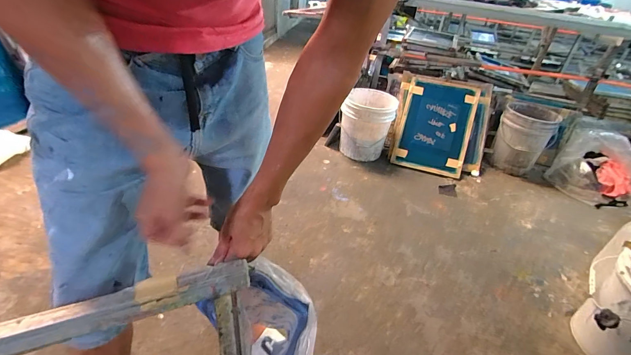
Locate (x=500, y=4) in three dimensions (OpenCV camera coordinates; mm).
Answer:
(890, -831, 1453)

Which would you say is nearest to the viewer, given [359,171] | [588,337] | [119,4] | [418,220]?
[119,4]

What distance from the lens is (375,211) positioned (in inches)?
54.44

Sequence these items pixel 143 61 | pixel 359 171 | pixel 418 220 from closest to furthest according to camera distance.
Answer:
pixel 143 61 < pixel 418 220 < pixel 359 171

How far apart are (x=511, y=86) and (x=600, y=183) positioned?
0.695 metres

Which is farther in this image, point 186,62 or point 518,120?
point 518,120

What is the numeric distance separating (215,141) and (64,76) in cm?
22.0

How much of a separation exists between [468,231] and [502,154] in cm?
53.0

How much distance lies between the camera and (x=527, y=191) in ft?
4.776

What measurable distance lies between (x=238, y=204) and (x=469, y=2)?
1.596 metres

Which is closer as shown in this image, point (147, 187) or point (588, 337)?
point (147, 187)

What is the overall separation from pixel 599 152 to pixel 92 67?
1900 mm

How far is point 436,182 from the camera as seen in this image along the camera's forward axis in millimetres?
1557

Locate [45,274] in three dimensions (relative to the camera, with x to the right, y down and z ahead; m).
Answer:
(-0.854, 0.307, 1.007)

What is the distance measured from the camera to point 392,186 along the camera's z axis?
154.1 cm

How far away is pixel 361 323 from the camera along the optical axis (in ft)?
3.193

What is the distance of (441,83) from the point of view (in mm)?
1629

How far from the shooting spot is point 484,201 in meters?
1.488

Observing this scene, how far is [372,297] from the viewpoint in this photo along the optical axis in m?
1.045

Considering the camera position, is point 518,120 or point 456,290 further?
point 518,120

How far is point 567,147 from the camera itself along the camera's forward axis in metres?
1.509

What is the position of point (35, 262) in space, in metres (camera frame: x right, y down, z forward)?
(-0.923, 0.278, 1.049)
